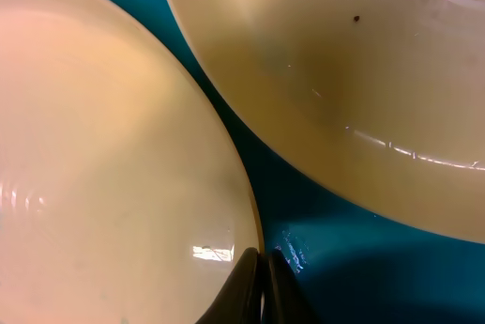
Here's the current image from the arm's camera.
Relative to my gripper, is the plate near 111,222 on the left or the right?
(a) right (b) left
b
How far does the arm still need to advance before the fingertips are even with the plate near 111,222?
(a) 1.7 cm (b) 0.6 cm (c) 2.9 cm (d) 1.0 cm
c
